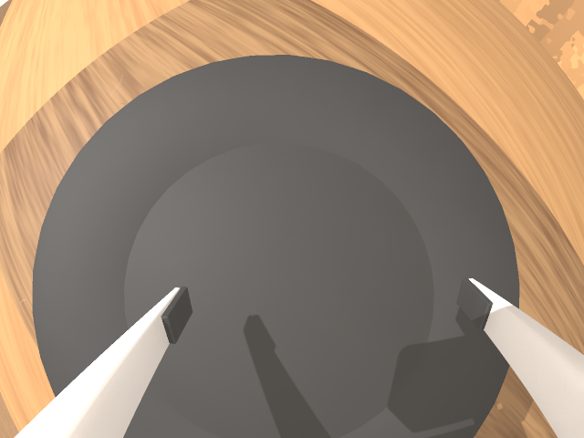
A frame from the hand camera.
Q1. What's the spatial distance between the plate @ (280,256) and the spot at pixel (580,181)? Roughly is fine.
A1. 296 millimetres.

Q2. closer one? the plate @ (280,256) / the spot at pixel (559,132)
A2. The plate @ (280,256).

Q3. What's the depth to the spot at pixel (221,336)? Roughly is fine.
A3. 117 millimetres.

